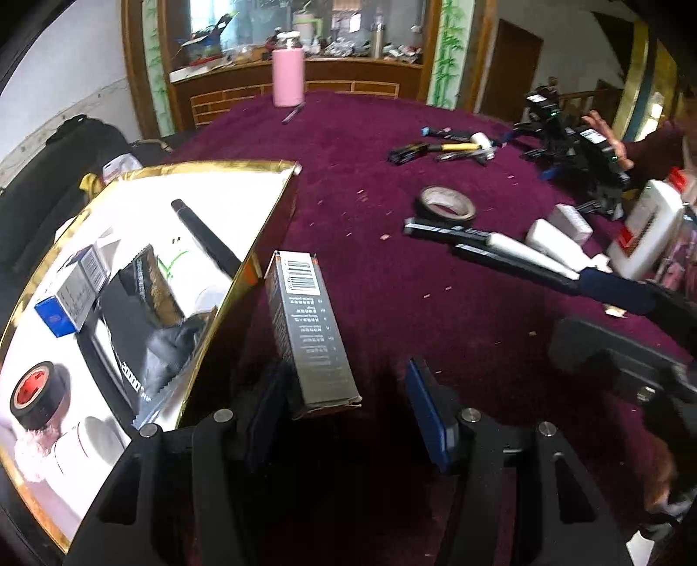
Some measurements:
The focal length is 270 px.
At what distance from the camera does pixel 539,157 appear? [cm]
Estimated at 38.4 cm.

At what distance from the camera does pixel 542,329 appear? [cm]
Estimated at 17.0 cm.

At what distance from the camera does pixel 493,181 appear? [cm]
Estimated at 31.3 cm.

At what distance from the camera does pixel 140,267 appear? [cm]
Estimated at 14.3 cm.

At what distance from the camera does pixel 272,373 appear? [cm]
Estimated at 10.2 cm.

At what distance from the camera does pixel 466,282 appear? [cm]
Estimated at 19.4 cm.

